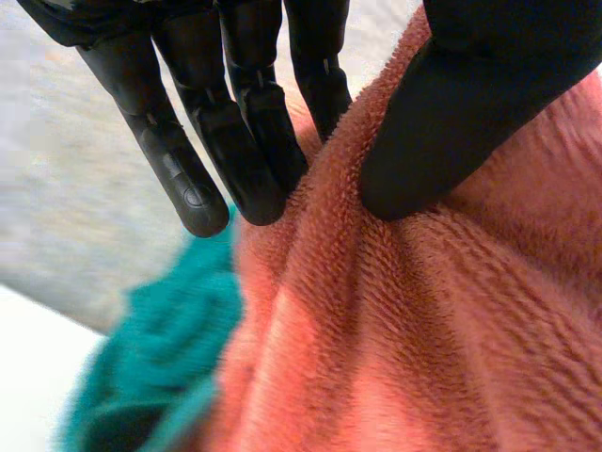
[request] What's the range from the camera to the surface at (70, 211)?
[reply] Roughly 0.433 m.
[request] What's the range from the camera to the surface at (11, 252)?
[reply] Roughly 0.423 m.
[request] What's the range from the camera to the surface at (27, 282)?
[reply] Roughly 0.430 m.
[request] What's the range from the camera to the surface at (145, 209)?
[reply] Roughly 0.453 m.
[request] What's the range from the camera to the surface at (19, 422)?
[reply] Roughly 0.291 m.
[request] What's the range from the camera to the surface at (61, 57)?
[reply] Roughly 0.412 m.
